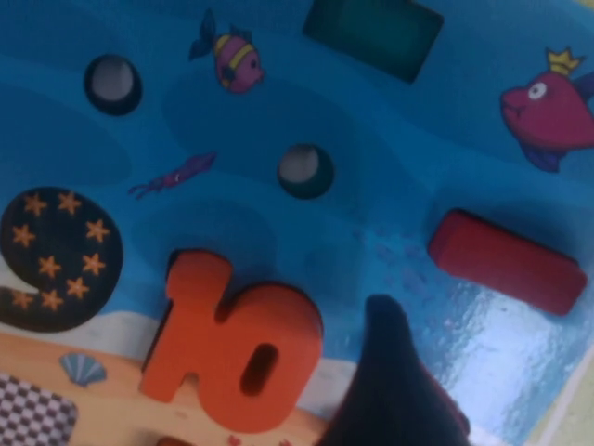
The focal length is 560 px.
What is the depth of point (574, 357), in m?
0.145
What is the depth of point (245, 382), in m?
0.146
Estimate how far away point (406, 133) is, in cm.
12.9
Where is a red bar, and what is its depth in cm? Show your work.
Location: (506, 260)
Endpoints: (434, 233), (580, 295)
Apparent size = √((580 - 434)² + (295 - 233)²) = 159 px
Actual size ≈ 3.5 cm
Distance from the camera = focal length · actual size / apparent size = 560 · 3.5 / 159 = 12.3 cm
